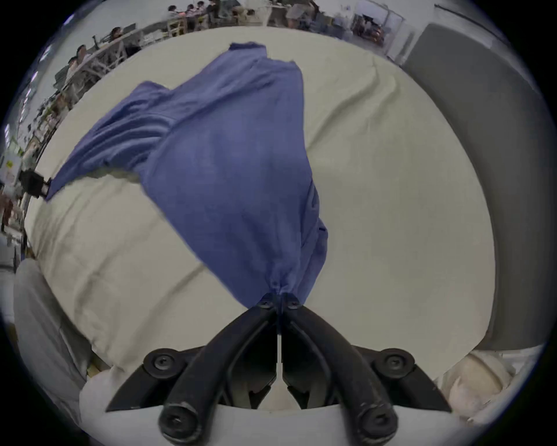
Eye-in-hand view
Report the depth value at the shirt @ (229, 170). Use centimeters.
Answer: Approximately 12.8cm.
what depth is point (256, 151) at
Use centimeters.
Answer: About 13.0cm.
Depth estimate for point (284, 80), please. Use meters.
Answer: 0.153m from the camera.
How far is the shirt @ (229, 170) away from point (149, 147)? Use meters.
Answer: roughly 0.113m
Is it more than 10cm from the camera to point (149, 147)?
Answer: yes
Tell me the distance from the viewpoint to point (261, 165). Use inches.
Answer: 5.0in or so.
